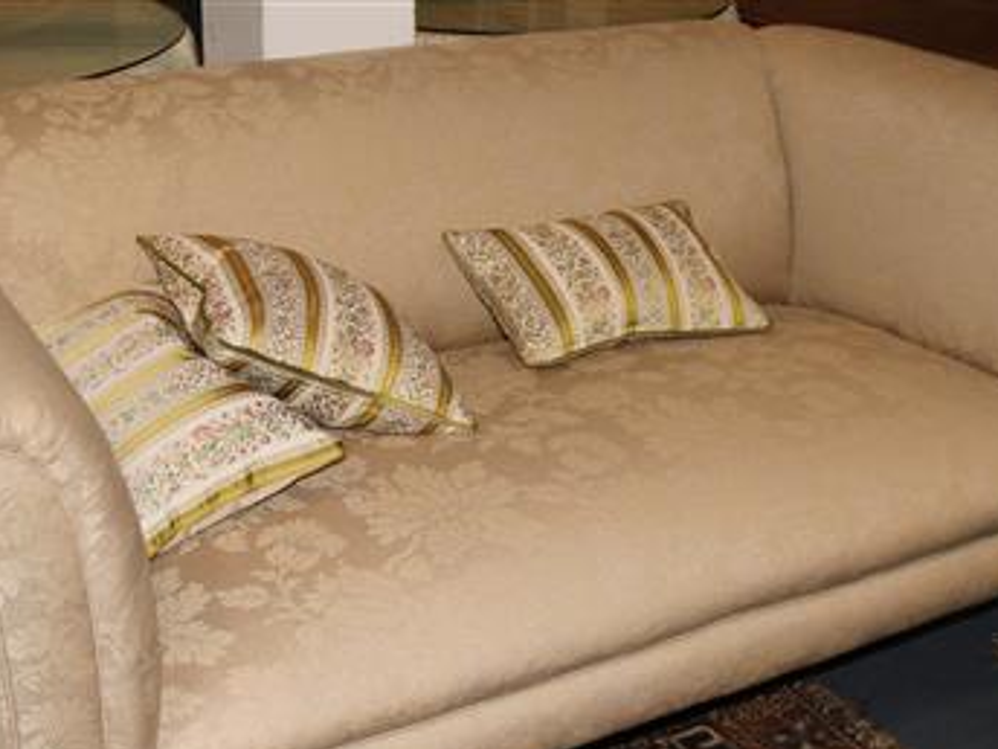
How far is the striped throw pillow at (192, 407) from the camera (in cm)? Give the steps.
Endpoints: (131, 290), (244, 510)
Physical span: about 26.9 cm
Span in the image = sqrt((244 - 131)^2 + (510 - 290)^2) = 247 px
Focal length: about 1630 px
Distance = focal length * physical span / span in the image = 1630 * 26.9 / 247 = 177.5 cm
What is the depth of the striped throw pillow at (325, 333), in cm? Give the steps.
Endpoints: (145, 235), (468, 428)
Physical span: about 44.7 cm
Span in the image = sqrt((468 - 145)^2 + (428 - 235)^2) = 376 px
Distance = focal length * physical span / span in the image = 1630 * 44.7 / 376 = 193.8 cm
